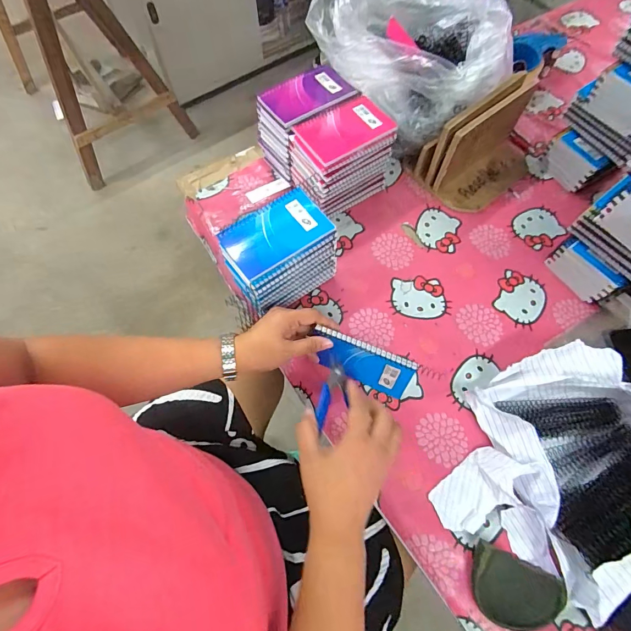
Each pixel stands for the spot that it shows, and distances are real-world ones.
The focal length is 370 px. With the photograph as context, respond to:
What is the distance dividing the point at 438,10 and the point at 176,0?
1303 millimetres

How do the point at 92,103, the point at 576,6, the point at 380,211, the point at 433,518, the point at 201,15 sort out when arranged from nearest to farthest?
the point at 433,518 → the point at 380,211 → the point at 576,6 → the point at 201,15 → the point at 92,103

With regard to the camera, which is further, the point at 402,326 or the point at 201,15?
the point at 201,15

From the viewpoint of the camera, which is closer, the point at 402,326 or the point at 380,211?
the point at 402,326

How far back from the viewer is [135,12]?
4.686ft

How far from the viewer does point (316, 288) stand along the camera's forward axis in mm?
564

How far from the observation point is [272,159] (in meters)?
0.632

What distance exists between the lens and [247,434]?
565 mm

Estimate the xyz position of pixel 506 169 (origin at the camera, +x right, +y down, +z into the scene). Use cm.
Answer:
(33.5, -25.6, 64.9)

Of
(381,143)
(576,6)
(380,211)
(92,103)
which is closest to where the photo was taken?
(381,143)

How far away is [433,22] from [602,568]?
763 millimetres

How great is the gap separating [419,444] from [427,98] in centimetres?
49.6

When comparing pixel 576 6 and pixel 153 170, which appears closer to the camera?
pixel 576 6

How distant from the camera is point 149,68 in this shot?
140.0cm

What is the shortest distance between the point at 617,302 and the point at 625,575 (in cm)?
37.6

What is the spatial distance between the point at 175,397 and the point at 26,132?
1698 millimetres

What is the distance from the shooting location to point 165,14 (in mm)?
1435

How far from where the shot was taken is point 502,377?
48.0 centimetres

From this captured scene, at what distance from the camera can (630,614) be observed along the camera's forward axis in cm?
36.1

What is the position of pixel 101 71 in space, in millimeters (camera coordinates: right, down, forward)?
(-1004, -1149, 1744)

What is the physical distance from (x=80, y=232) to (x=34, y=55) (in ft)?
2.731

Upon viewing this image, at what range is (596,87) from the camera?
1.775 feet

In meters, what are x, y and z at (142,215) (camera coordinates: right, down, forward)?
(-0.696, -0.400, 1.488)
